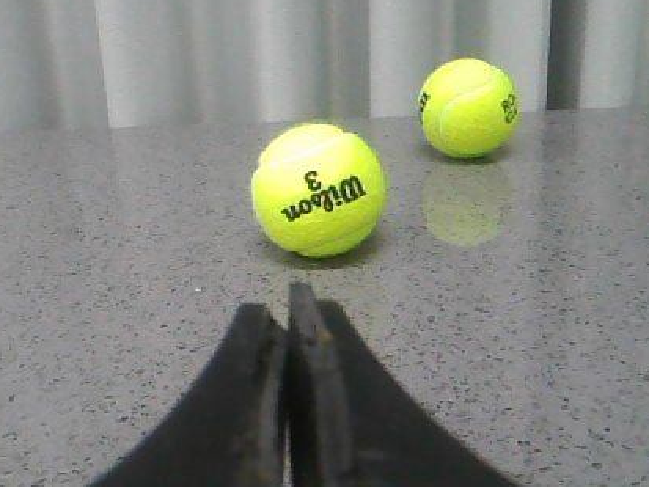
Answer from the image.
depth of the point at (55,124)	68.7 cm.
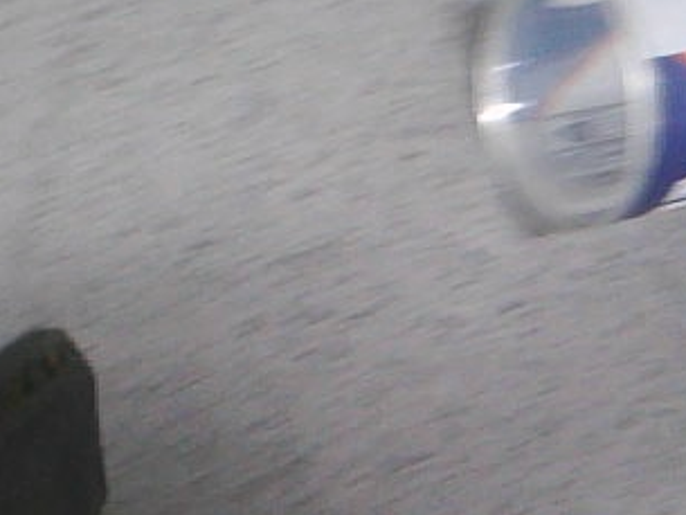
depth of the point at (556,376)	30.7 cm.
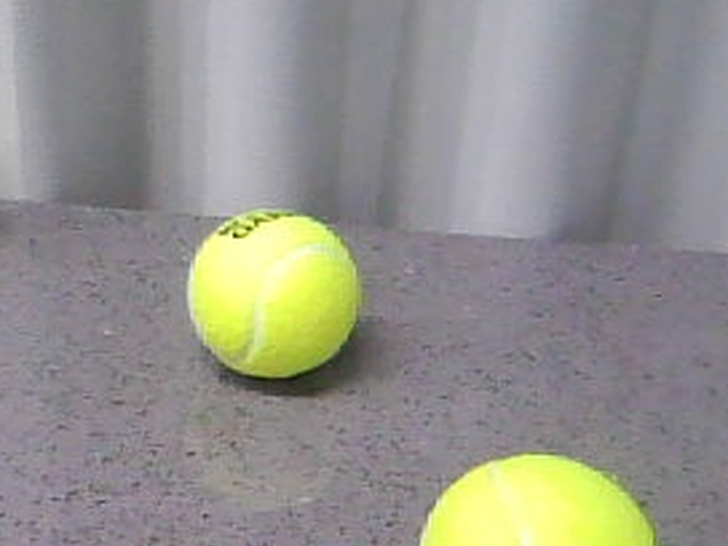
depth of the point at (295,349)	50.0 cm.
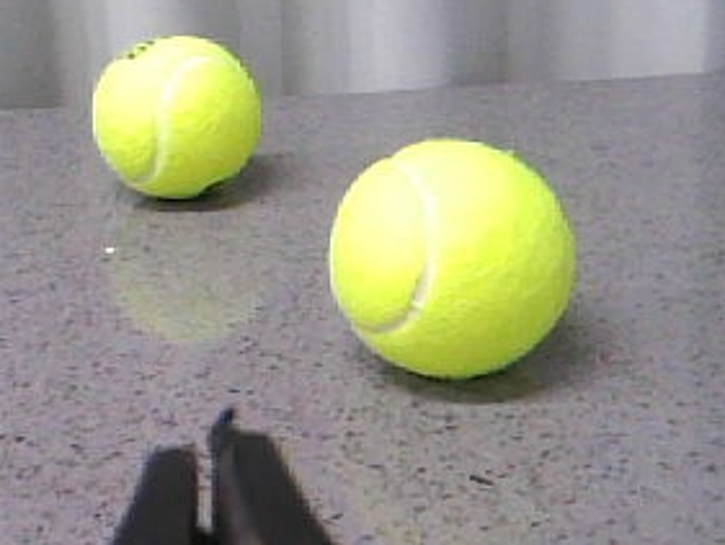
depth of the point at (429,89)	65.0 cm.
